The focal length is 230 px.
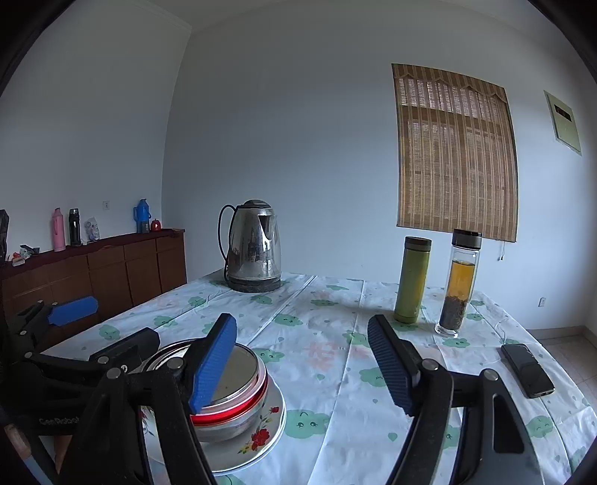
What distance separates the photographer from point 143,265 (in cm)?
180.1

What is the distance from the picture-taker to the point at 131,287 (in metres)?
1.668

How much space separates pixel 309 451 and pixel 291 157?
1.910m

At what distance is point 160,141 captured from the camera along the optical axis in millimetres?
2136

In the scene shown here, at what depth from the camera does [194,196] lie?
2163 mm

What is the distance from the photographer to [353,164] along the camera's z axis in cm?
165.1

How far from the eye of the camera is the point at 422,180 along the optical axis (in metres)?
1.566

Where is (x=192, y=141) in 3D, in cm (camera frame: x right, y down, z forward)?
(-117.9, -124.6, 205.8)

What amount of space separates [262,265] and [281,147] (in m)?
1.509

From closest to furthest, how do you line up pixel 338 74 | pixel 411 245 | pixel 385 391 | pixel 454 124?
pixel 385 391 → pixel 411 245 → pixel 454 124 → pixel 338 74

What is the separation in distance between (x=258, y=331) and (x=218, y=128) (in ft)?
7.283

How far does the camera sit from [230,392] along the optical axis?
145 mm

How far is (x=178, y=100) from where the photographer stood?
203.6 cm

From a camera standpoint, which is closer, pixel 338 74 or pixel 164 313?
pixel 164 313

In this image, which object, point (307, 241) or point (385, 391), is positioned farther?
point (307, 241)

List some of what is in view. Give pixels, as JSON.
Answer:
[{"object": "black phone", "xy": [528, 369]}]

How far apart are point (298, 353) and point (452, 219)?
1758 mm

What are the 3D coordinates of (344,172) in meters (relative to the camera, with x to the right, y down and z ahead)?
(0.340, -0.659, 1.685)
